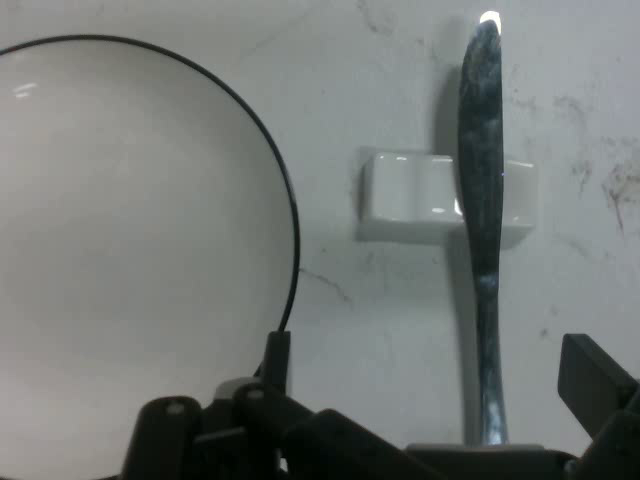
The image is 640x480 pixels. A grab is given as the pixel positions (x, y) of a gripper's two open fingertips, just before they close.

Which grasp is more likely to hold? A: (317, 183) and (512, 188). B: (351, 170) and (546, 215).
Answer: B

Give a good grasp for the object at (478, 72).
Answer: [[361, 140], [549, 219]]

